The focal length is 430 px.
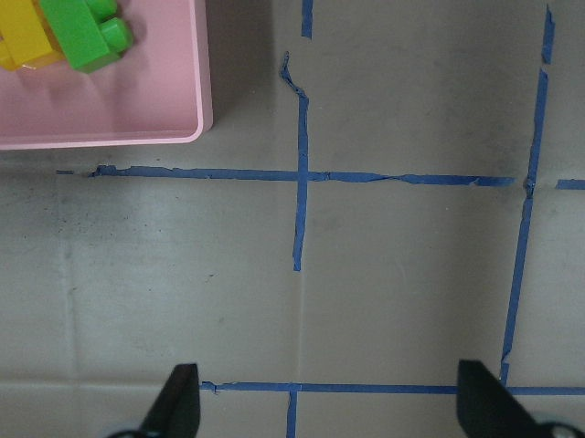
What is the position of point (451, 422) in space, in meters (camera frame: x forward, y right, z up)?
(0.494, 0.183, -0.238)

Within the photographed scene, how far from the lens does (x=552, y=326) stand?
473 millimetres

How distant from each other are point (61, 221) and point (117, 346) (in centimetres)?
14.9

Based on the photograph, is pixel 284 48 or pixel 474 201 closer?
pixel 284 48

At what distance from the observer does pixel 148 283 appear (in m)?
0.46

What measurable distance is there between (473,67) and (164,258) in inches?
14.54

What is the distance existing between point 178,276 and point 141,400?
155 millimetres

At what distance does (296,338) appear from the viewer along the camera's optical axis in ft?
1.54

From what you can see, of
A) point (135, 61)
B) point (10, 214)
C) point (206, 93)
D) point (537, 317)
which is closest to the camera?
point (206, 93)

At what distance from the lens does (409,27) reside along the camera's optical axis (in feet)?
1.35

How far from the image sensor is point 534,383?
0.49 metres

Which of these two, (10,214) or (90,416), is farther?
(90,416)

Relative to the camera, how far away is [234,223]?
1.461 feet

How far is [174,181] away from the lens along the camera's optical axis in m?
0.44

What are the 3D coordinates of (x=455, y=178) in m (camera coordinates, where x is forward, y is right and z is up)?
(0.441, 0.167, 0.042)

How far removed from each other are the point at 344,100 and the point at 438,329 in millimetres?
270

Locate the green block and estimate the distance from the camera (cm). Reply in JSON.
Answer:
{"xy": [81, 32], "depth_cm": 37.6}

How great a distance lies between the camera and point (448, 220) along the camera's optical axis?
1.473 ft
